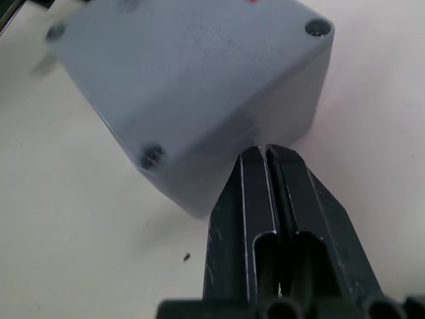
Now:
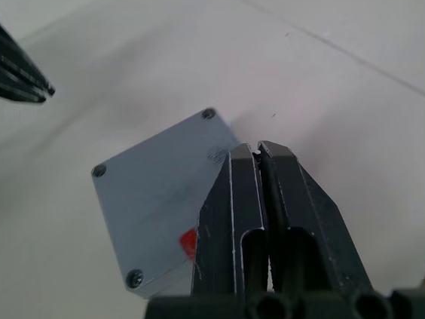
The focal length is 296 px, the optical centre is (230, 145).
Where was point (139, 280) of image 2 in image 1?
moved
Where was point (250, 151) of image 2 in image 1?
on the gripper
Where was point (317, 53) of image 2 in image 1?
out of view
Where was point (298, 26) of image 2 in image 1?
out of view
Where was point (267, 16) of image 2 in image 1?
out of view
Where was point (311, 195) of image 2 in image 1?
on the gripper
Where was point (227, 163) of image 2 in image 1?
on the gripper
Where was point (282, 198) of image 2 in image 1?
on the gripper
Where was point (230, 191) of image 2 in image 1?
on the gripper
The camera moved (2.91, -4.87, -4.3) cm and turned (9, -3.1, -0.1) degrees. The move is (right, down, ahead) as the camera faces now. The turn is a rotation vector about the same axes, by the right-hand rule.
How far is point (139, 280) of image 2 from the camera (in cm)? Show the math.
Same point in image 1: it moved, so can't triangulate
Depth ≈ 11.2 cm
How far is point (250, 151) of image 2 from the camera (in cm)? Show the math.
Same point in image 1: it moves with the camera, so can't triangulate
Depth ≈ 8.3 cm
